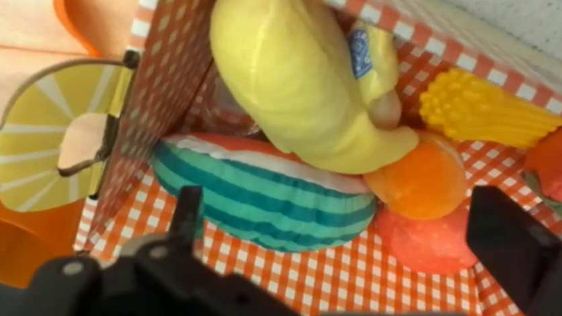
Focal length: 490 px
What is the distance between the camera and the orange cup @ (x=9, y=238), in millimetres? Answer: Approx. 327 millimetres
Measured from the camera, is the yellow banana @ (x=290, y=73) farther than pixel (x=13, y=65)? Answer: No
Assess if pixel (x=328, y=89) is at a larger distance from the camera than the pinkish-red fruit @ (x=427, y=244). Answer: No
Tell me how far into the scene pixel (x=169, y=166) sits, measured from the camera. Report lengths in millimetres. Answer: Approx. 249 millimetres
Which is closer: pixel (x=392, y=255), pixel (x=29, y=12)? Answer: Pixel (x=29, y=12)
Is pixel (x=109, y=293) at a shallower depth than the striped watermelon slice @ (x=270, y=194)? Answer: Yes
